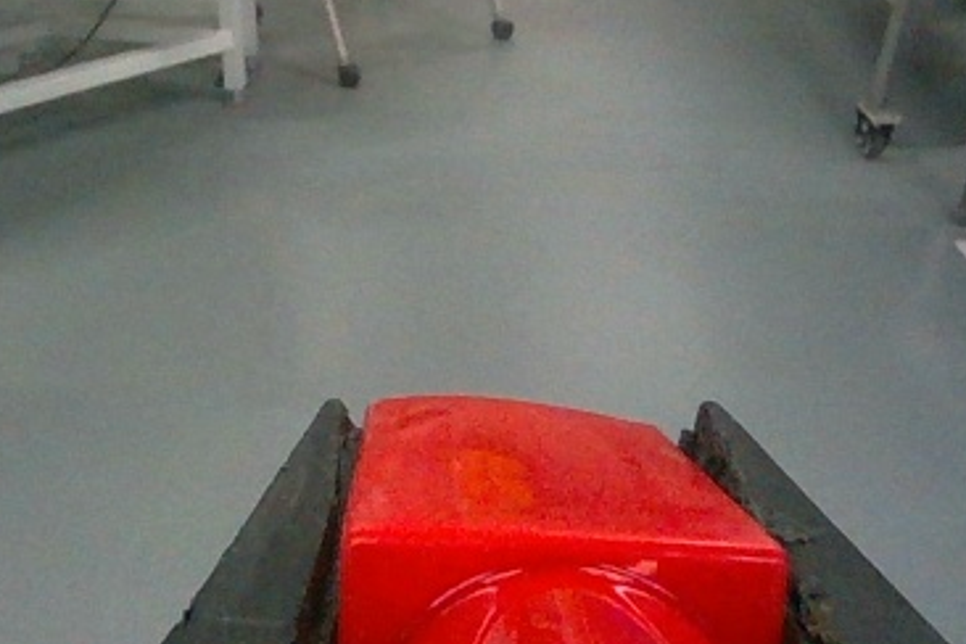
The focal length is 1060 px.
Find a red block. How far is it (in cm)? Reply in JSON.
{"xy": [566, 605], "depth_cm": 7.0}
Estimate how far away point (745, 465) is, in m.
0.09
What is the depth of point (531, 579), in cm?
7.4
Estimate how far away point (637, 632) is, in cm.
6.8
